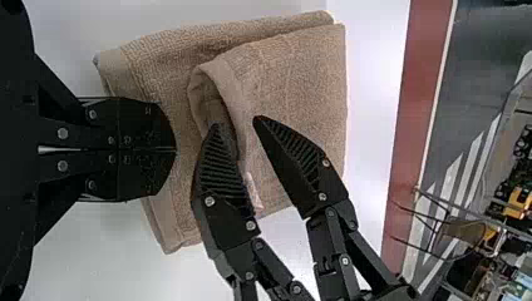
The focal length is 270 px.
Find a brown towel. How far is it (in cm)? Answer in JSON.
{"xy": [274, 78], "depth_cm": 21.1}
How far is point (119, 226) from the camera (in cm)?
21.7
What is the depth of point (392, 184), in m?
2.78
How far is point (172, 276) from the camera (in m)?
0.27
